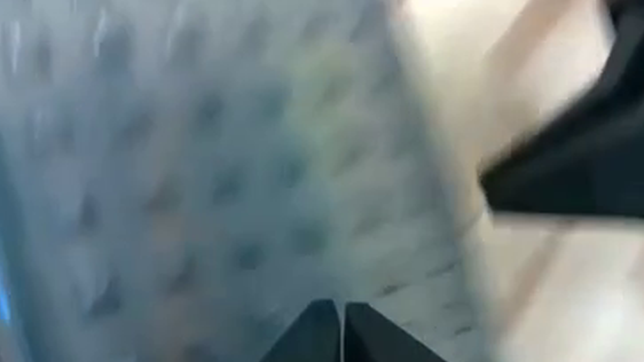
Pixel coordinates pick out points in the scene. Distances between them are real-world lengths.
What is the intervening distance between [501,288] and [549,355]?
37 mm

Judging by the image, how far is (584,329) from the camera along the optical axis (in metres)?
0.256

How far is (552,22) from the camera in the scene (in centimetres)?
28.8

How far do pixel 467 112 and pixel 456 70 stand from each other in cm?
1.9

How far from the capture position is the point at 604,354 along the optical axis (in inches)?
10.20

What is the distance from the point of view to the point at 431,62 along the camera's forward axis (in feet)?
0.801

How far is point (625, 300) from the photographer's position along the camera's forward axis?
10.76 inches

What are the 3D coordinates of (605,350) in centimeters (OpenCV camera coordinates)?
(12.7, 7.6, 26.0)

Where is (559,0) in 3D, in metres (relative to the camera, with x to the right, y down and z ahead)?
(0.116, -0.087, 0.294)

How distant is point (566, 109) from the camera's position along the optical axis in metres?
0.204

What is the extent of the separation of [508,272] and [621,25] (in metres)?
0.102

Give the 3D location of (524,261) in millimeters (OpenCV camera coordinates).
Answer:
(85, 35, 247)

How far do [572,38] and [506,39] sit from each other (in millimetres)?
46

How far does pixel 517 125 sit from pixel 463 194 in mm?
48

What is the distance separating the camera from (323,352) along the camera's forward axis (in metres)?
0.080

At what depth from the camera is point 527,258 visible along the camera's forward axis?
0.814ft

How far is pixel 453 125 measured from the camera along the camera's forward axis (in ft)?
0.796
